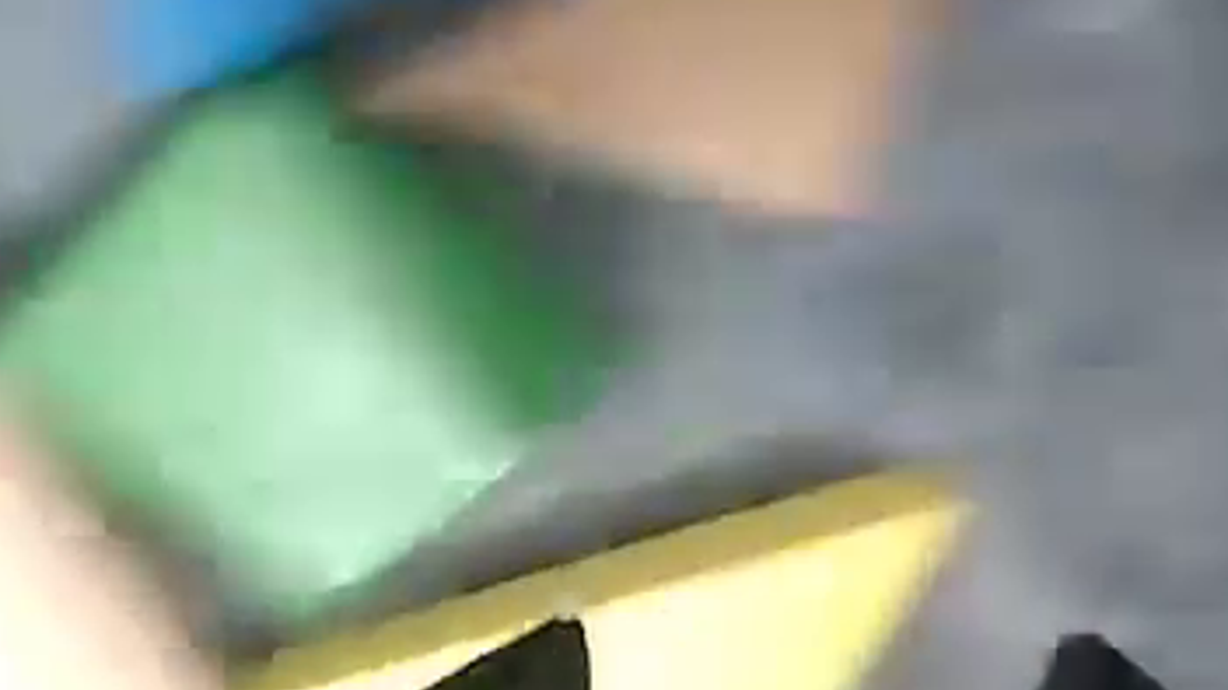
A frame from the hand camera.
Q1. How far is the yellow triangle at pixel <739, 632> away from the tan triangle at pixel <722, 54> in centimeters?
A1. 5.4

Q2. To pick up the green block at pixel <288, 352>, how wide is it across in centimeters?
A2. 3.6

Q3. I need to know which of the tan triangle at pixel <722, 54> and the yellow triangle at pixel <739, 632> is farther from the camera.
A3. yellow triangle

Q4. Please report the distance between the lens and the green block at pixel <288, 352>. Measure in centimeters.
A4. 12.6

